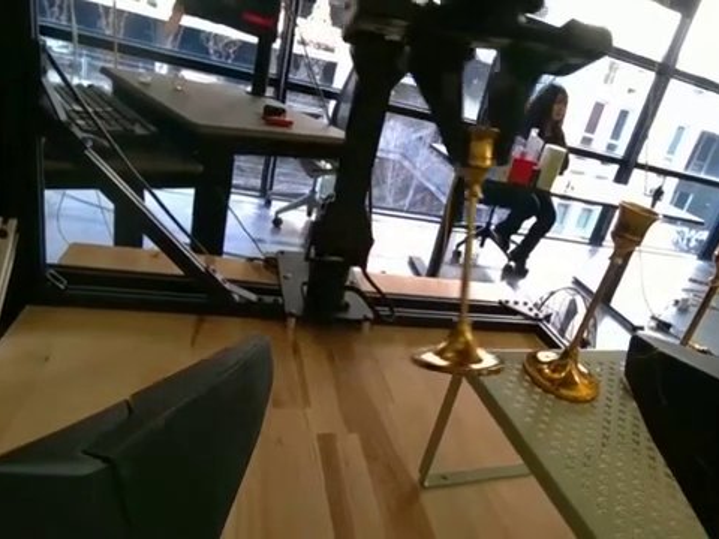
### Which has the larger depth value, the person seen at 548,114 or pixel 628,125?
pixel 628,125

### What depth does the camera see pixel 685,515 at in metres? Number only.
0.29

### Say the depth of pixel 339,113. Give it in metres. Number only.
3.35

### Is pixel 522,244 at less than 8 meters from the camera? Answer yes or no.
Yes.

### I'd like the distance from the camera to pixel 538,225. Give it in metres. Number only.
3.19

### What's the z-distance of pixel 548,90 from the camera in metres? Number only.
3.01

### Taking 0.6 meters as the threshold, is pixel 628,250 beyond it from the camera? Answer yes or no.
No.

